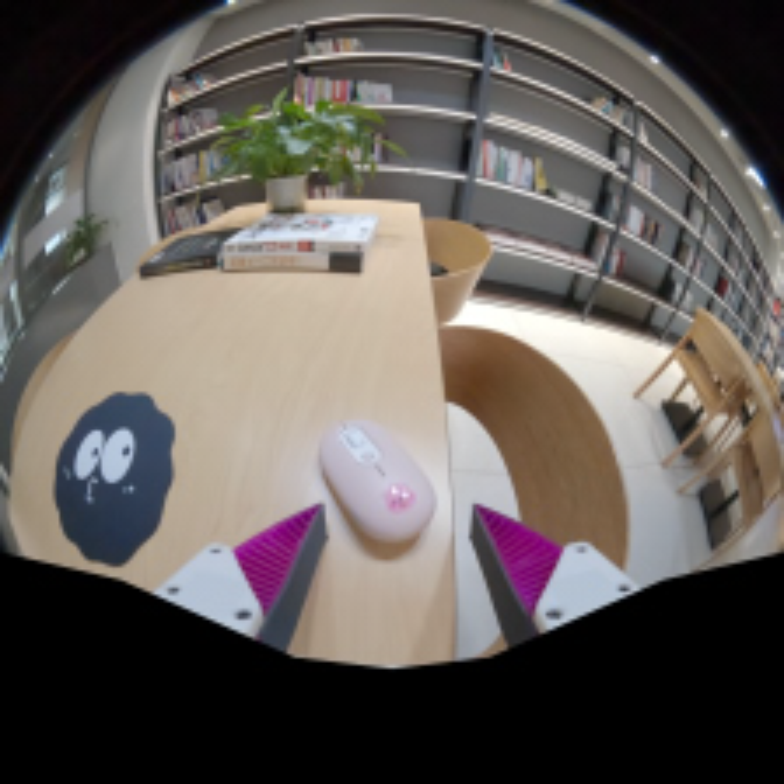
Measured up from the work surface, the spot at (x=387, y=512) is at 35 mm.
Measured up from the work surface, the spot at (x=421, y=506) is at 32 mm.
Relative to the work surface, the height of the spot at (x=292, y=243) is 48 mm.
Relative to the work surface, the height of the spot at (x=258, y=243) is 49 mm.
